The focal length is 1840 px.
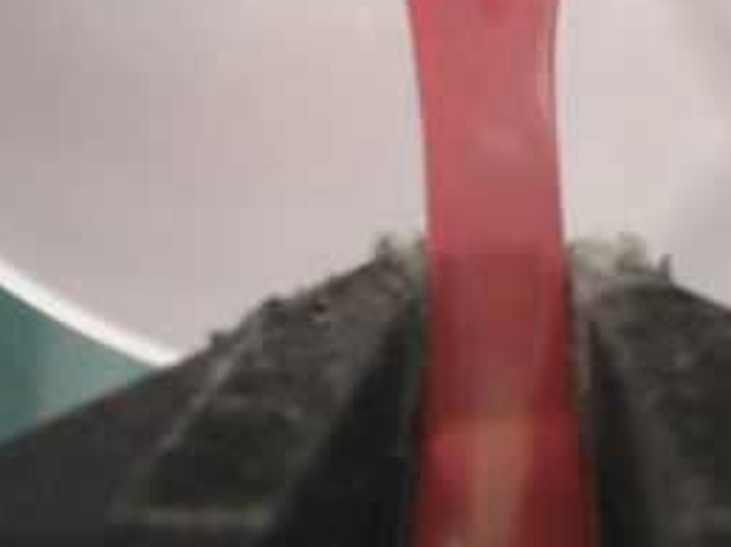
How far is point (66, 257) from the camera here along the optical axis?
0.669 ft

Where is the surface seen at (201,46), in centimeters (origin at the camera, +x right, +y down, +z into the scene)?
(-1.9, -2.7, 22.1)

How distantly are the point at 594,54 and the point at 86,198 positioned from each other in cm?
6.2

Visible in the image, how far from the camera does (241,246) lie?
21.0 cm

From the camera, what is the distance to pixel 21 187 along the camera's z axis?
20.5 cm

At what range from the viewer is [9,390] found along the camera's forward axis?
0.289m

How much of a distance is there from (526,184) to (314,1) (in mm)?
75

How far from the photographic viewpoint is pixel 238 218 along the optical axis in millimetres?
212

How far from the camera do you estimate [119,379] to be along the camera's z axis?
0.285m

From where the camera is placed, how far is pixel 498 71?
16.0 cm

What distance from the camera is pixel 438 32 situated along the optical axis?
162 mm

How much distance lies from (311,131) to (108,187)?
25 millimetres

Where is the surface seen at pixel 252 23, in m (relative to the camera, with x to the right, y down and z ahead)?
(-0.014, -0.030, 0.224)

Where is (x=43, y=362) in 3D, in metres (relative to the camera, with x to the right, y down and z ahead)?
(-0.049, 0.013, 0.286)

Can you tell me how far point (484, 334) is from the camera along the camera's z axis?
154mm
